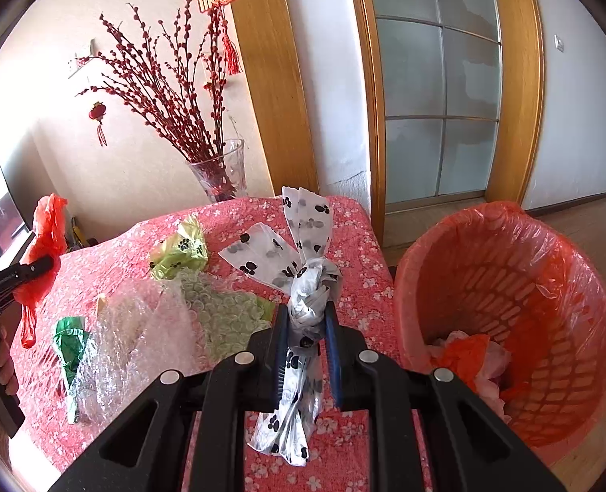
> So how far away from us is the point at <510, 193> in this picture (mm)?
Approx. 1056 millimeters.
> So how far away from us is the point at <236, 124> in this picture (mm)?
Approx. 705 millimeters.
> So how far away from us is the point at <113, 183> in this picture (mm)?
Approx. 751 millimeters.
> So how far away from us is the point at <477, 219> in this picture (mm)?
Approx. 227 millimeters.
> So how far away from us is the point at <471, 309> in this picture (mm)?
Approx. 308 millimeters.
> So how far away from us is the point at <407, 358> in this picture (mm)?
Approx. 142 millimeters.
